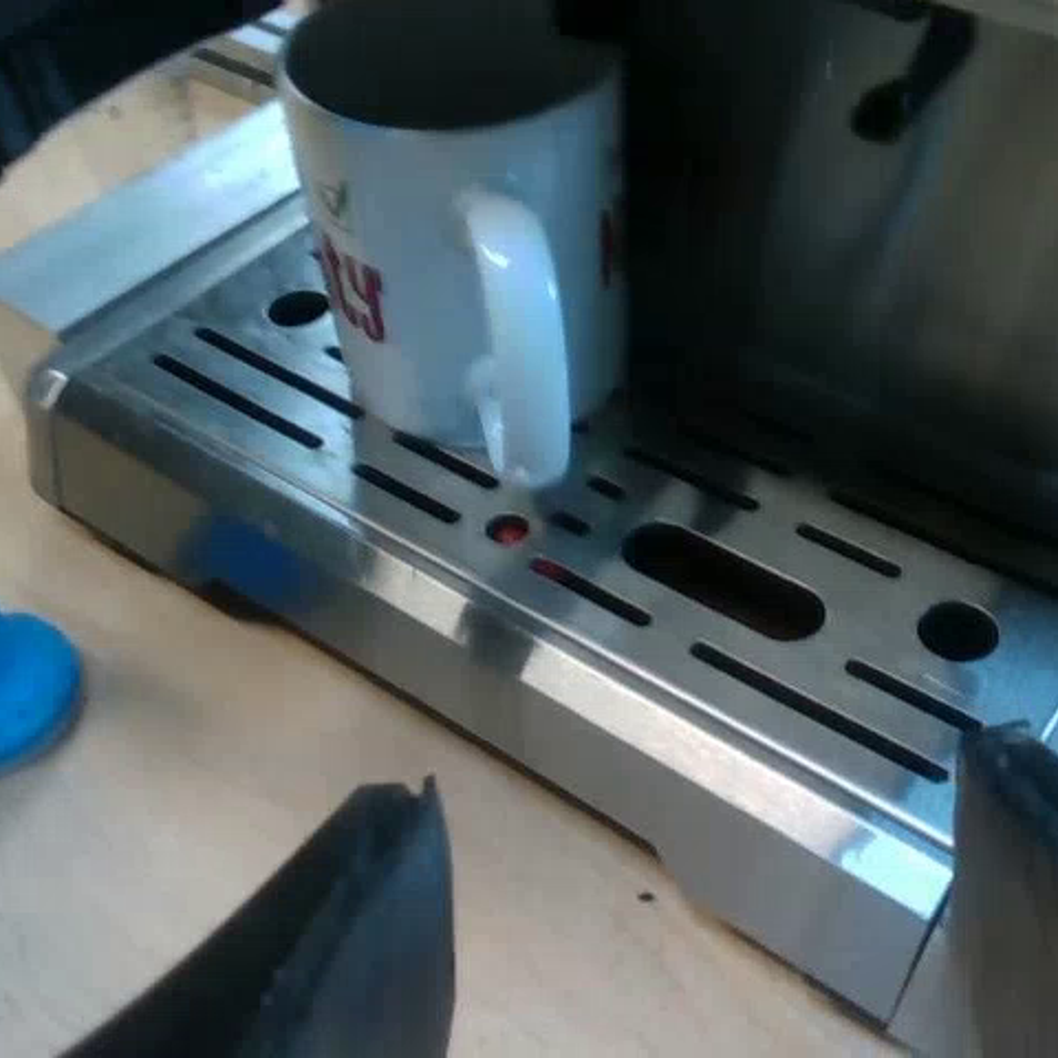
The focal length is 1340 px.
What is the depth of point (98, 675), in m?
0.382
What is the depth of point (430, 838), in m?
0.115
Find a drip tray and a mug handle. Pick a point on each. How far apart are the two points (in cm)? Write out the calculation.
Drip tray: at (743, 649), depth: about 31.4 cm
Mug handle: at (519, 386), depth: about 29.6 cm
Gap in the image plane: about 7.8 cm
Depth gap = 31.4 - 29.6 = 1.8 cm
Distance = sqrt(gap in the image plane^2 + depth gap^2) = sqrt(7.8^2 + 1.8^2) = 8.0 cm
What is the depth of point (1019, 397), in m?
0.342
